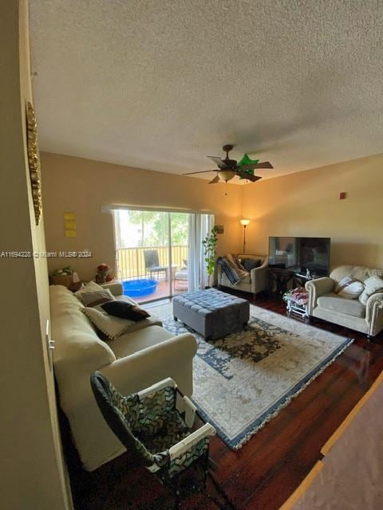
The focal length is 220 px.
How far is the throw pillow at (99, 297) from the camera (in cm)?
244.7
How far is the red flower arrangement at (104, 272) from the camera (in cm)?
349.8
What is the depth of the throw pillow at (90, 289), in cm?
274.4
